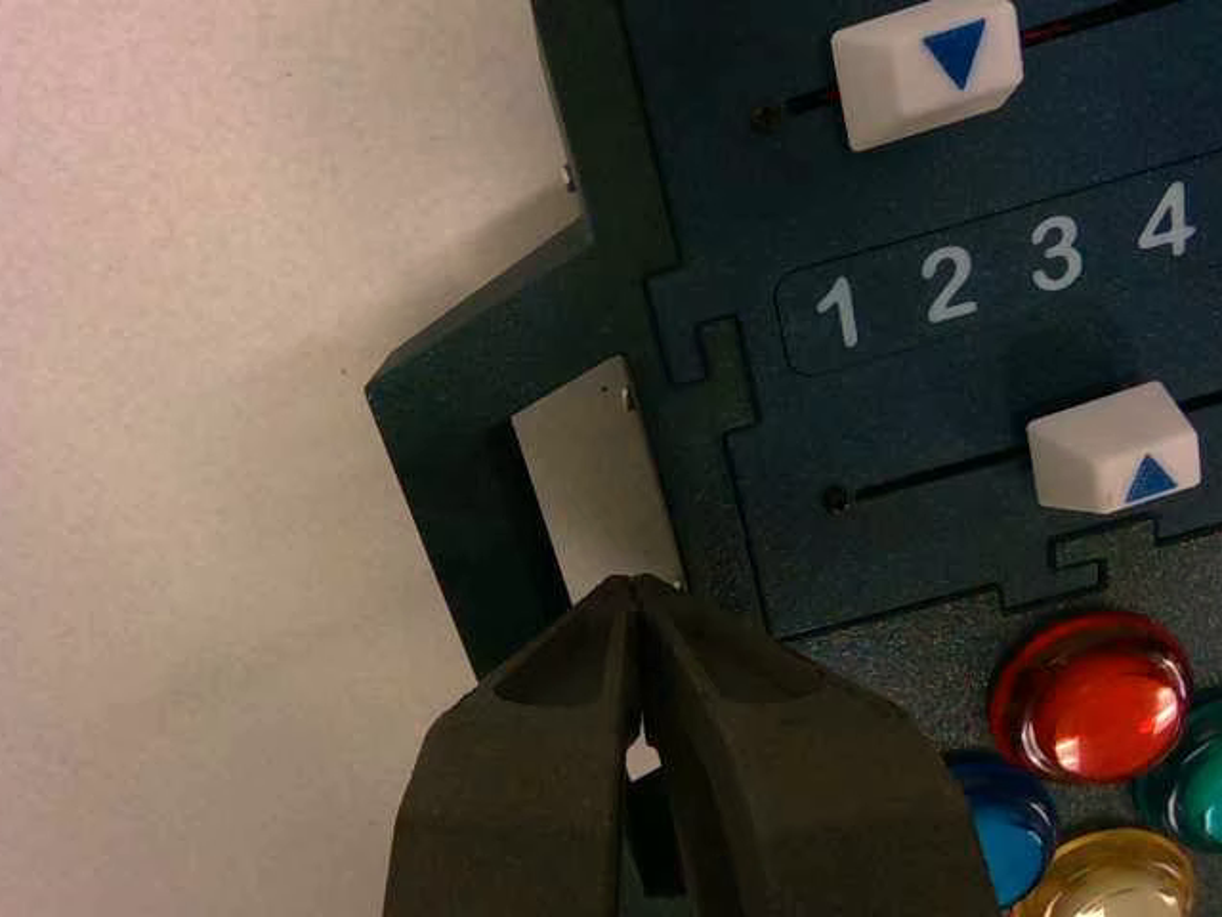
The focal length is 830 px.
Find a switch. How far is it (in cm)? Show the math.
Location: (1114, 447)
Edge pixels: (1096, 399), (1130, 506)
Apparent size = √((1130 − 1096)² + (506 − 399)²) = 112 px
True size ≈ 1.5 cm
Depth = focal length × true size / apparent size = 830 × 1.5 / 112 = 11.1 cm
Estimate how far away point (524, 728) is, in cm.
8.3
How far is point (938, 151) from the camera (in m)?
0.10
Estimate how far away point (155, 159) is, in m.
0.18
